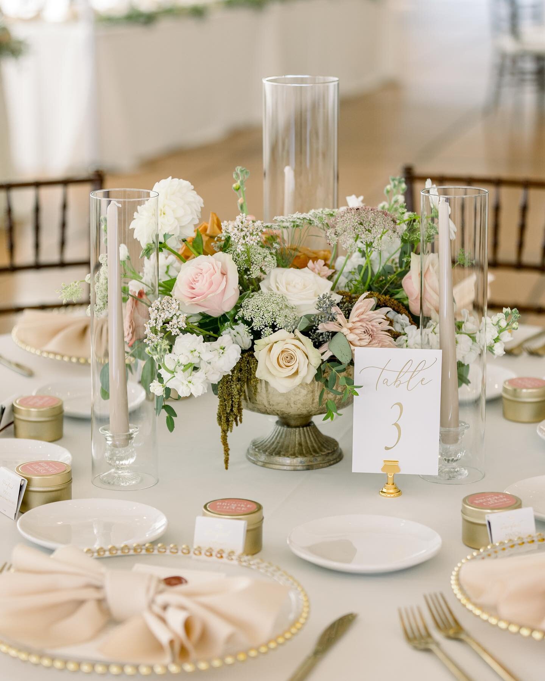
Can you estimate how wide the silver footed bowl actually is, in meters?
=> 0.14
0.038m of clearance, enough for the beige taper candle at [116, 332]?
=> Yep.
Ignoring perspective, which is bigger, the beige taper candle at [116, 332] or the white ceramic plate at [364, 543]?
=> beige taper candle
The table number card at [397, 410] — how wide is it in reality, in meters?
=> 0.10
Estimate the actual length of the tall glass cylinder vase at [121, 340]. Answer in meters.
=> 0.37
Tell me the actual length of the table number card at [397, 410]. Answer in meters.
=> 0.15
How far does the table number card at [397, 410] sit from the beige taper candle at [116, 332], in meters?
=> 0.36
